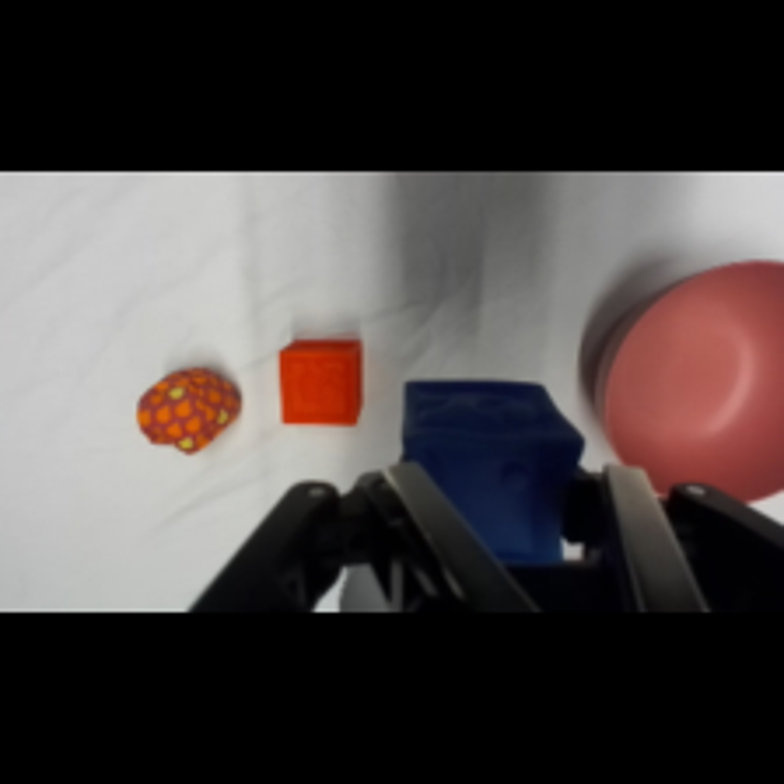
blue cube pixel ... (495, 470)
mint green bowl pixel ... Not in view.
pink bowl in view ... Yes.
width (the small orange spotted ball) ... 6.9 centimeters.
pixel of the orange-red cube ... (323, 379)
